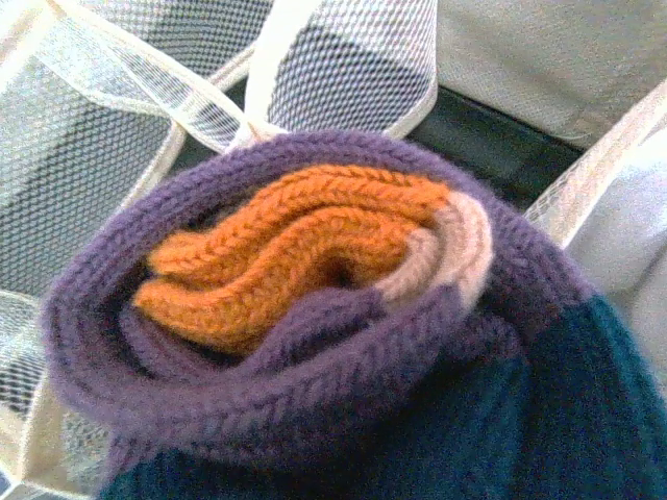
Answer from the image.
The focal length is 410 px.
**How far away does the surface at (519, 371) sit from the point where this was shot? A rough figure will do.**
0.06 m

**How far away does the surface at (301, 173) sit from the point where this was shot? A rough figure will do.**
0.07 m

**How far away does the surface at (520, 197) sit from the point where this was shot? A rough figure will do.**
0.14 m

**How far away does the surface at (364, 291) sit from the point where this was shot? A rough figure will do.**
0.06 m

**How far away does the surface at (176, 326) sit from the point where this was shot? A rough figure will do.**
0.07 m

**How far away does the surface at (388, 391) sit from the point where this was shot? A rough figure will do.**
0.06 m

